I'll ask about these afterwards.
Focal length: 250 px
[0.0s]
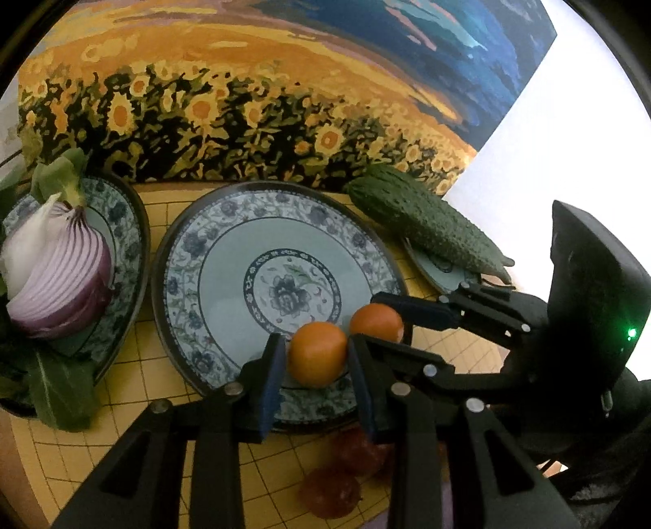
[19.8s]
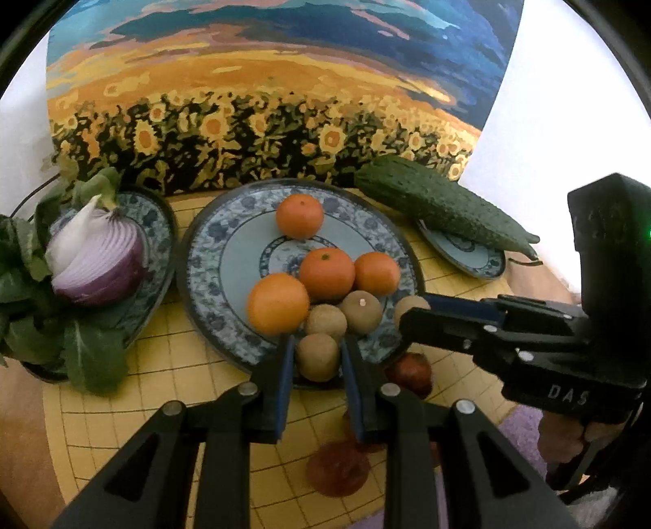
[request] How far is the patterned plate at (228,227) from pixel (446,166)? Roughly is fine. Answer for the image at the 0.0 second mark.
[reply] 274 millimeters
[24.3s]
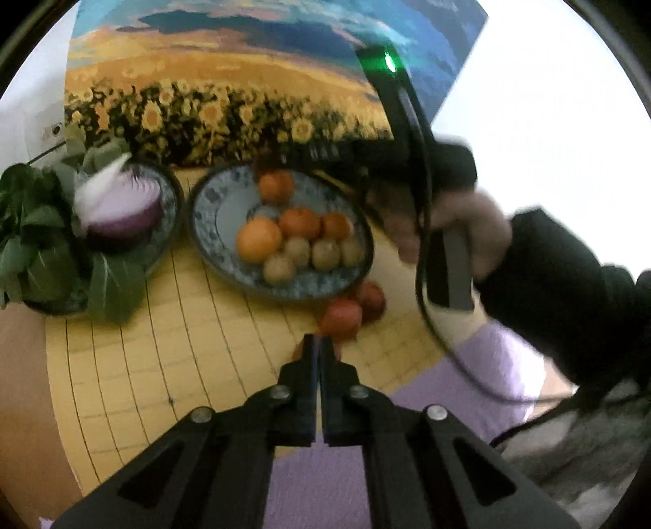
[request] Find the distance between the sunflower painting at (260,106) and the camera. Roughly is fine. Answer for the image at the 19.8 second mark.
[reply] 169 millimeters
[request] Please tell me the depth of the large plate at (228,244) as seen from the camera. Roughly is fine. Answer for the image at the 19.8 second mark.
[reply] 173 millimeters
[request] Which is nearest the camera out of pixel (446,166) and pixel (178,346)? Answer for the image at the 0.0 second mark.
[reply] pixel (178,346)
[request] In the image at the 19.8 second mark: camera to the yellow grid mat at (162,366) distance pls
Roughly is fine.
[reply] 121 millimeters
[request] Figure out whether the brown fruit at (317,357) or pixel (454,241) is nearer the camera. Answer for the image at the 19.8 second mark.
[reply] the brown fruit at (317,357)
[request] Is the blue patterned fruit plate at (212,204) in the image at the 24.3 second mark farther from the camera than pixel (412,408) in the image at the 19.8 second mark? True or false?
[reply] true
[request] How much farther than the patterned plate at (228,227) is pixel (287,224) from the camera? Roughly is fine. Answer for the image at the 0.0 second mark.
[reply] 25 millimeters
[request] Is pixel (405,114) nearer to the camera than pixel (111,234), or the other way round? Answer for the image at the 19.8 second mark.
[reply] pixel (111,234)
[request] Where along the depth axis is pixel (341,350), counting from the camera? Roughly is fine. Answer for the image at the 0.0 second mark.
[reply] 120 millimeters
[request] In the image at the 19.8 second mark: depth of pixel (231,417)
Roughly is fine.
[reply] 64 millimeters
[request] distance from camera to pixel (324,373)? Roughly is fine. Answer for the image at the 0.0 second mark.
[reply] 117 millimeters
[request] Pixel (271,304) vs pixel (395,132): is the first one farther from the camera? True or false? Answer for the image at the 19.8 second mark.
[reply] false
